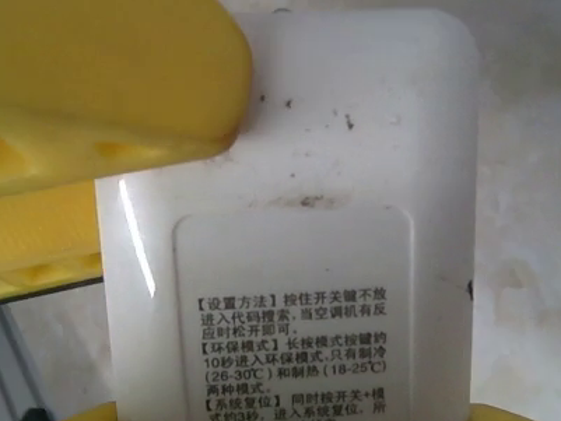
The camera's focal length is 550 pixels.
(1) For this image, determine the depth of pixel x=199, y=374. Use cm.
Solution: Looks like 7.7 cm.
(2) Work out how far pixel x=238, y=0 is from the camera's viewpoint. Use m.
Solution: Somewhere near 0.404 m.
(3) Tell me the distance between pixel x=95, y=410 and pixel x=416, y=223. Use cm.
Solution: Approximately 5.8 cm.
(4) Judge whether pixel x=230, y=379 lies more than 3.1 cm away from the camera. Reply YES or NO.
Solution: YES
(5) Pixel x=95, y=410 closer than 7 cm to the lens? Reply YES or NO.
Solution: NO
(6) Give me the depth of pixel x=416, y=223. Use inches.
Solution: Pixel x=416, y=223 sits about 3.0 in away.
